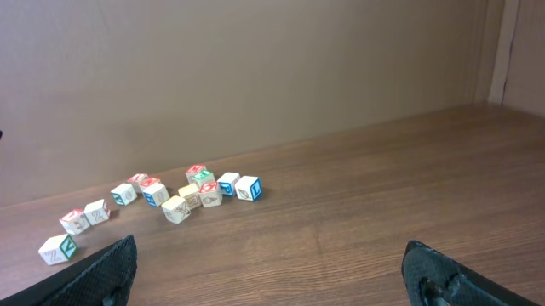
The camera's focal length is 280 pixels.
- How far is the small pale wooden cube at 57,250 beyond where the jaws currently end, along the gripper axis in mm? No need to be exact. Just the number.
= 228
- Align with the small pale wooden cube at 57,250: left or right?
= left
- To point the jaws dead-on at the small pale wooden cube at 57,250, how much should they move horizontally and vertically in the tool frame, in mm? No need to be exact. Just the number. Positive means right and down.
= [-310, 224]
